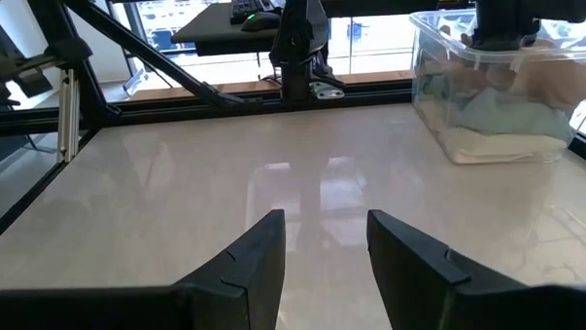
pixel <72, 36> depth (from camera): 459 millimeters
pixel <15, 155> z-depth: 494 millimeters
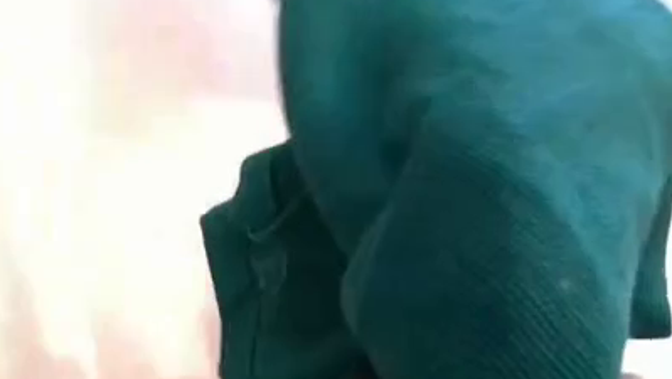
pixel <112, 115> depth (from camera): 236 millimeters
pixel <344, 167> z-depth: 97 millimeters
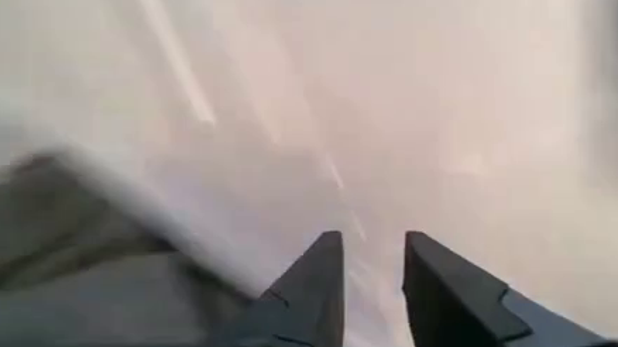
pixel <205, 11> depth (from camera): 294 millimeters
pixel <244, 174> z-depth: 295 millimeters
